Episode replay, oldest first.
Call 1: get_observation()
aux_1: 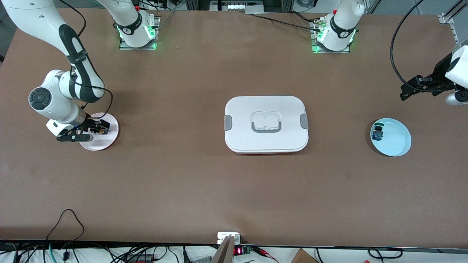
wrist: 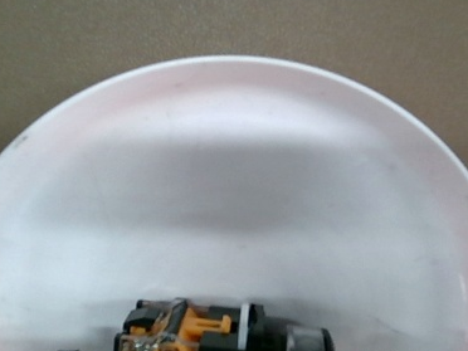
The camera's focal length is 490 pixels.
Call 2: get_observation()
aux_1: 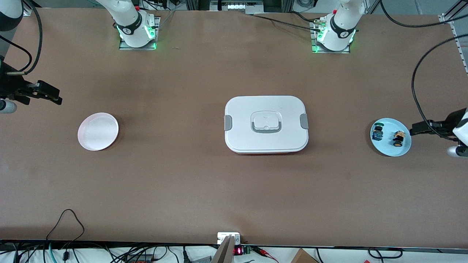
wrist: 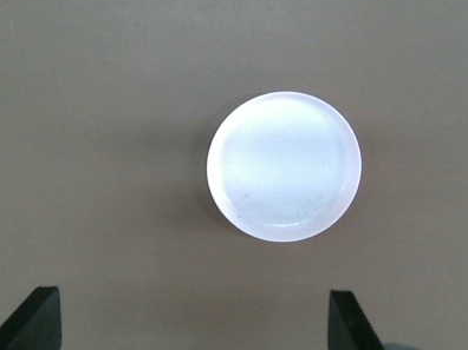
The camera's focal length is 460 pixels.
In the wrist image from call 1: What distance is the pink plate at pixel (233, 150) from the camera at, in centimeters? 16.1 cm
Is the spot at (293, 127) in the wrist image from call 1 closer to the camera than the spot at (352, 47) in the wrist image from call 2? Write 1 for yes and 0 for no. 1
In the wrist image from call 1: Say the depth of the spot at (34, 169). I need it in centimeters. 15.1 cm
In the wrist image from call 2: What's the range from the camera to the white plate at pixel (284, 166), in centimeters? 57.0 cm
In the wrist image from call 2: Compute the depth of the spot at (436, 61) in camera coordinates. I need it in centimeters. 54.3 cm
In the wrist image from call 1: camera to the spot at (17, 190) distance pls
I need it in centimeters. 15.2 cm
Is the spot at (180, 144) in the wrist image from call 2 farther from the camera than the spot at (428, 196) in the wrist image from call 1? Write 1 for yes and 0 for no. 1
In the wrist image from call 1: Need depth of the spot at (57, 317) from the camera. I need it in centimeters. 17.0 cm
